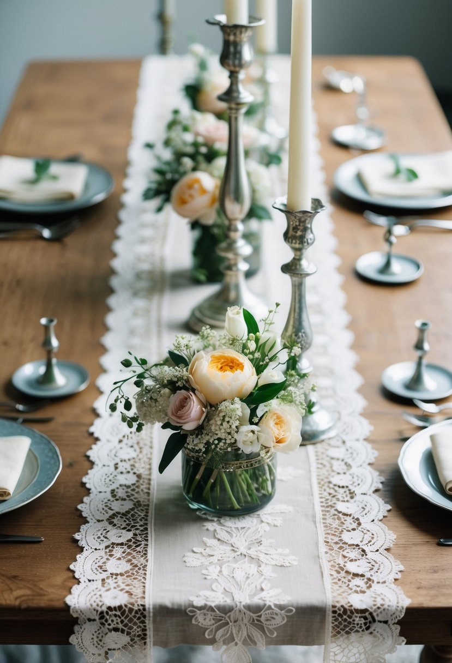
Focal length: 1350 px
The true length of the glass vase located at (229,481), not its pixel size, is 10cm.
The estimated width of the floral centerpiece located at (221,410) is 20cm.
To fit around the cream rose located at (222,374), the fingers should spread 7cm.
Based on the photo, the length of the green leaf located at (172,450) is estimated at 5cm.
Measured in 3D, the distance from the cream rose located at (222,374) to the glass vase located at (229,481) is 14cm.
The distance between the lens and the floral centerpiece located at (221,410) is 142cm.
